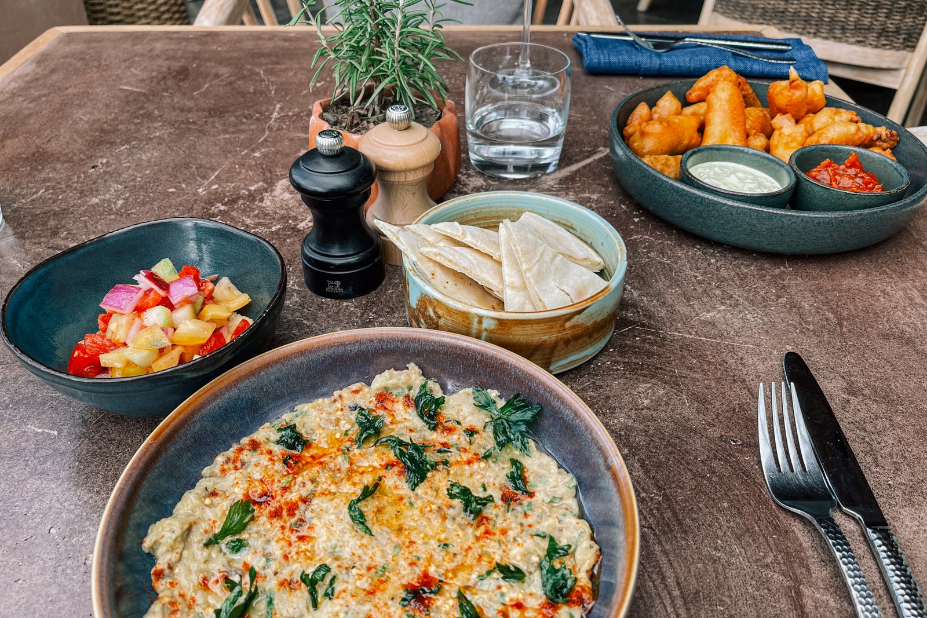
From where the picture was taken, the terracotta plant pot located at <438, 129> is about 54.1 centimeters away.
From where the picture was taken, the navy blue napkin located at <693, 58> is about 73.2 centimeters away.
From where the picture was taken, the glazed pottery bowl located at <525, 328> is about 41.6 centimeters away.
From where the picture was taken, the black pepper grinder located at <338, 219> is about 47.2 centimeters away.
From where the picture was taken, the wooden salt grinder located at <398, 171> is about 49.2 centimeters away.
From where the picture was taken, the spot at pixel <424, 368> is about 41.8 centimeters away.
